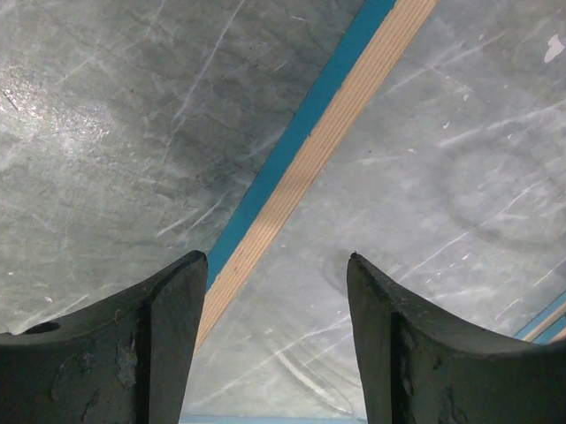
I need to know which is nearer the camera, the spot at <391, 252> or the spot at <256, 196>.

spot at <256, 196>

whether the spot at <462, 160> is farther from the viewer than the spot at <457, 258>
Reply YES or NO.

NO

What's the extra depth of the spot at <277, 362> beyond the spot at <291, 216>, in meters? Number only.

0.073

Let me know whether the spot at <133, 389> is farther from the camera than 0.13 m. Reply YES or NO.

NO

